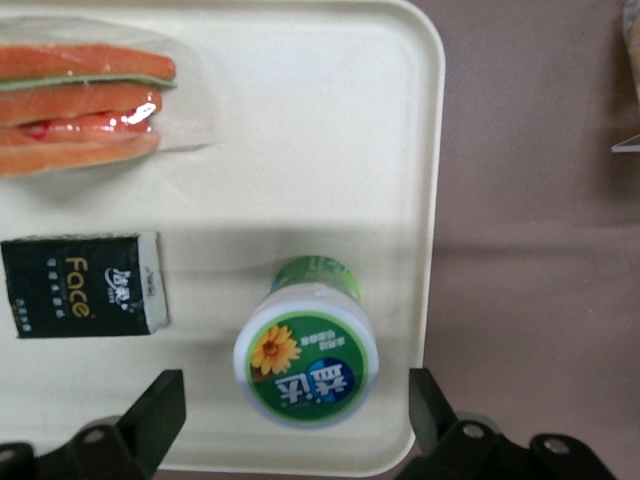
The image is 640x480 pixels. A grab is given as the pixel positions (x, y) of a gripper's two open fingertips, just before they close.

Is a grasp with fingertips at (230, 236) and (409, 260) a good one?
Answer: No

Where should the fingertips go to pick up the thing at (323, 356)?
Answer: [[223, 323], [395, 344]]

